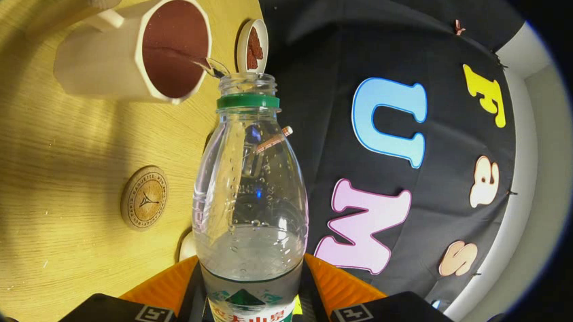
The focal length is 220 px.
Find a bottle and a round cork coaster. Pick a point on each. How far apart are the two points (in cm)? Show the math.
Bottle: pixel (250, 223), depth ≈ 9.7 cm
Round cork coaster: pixel (144, 194), depth ≈ 25.6 cm
Offset across the image ≈ 14.0 cm
Depth offset = 25.6 - 9.7 = 15.9 cm
Total distance = √(offset across the image² + depth offset²) = √(14.0² + 15.9²) = 21.2 cm
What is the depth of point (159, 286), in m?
0.092
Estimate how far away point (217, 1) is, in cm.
31.8
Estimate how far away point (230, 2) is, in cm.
36.2
